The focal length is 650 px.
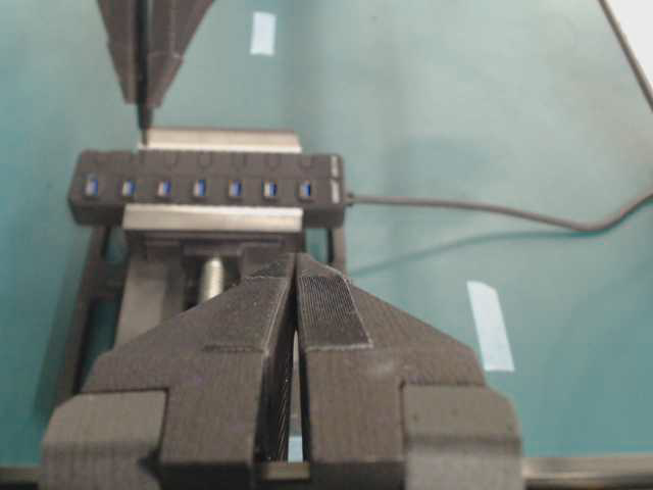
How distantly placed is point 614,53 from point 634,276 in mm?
247

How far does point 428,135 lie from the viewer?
49.4cm

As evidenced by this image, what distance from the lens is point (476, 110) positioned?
514mm

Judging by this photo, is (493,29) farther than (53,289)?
Yes

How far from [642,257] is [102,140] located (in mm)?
384

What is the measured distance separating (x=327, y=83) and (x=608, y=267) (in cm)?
25.3

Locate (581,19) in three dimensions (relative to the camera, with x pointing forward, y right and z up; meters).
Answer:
(0.601, 0.248, 0.206)

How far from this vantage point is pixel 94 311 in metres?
0.38

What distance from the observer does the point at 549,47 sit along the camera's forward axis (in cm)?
57.2

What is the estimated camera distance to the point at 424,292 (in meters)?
0.41

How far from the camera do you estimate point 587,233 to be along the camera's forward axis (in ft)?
1.46

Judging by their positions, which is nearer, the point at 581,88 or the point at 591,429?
the point at 591,429

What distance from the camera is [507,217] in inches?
17.63

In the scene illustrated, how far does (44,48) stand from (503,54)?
1.263 feet

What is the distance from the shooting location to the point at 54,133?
47.0 cm

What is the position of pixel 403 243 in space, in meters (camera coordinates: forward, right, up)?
(0.429, 0.059, -0.002)

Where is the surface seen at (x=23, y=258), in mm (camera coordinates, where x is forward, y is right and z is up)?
(403, -181, -11)

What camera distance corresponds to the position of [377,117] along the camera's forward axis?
1.646 feet

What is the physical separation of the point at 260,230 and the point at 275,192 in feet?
0.09

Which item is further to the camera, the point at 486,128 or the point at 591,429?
the point at 486,128

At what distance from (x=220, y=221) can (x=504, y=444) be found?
30.7cm
